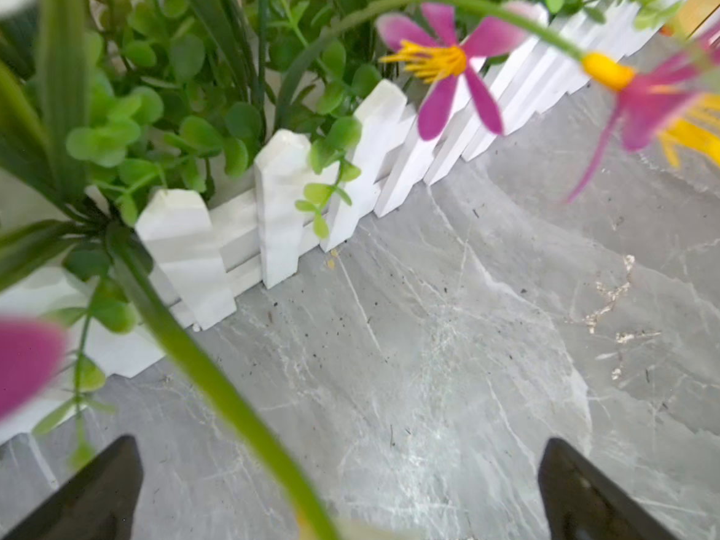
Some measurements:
(1) How far must the arm move sideways so the gripper is aligned with the white fence at 198,282? Give it in meters. Tell me briefly.
Solution: 0.049 m to the left or so.
(2) how far in front of the tool tip is the white fence at 198,282, along the approach
Give it in meters. Tell me briefly.
Solution: Estimated 0.063 m.
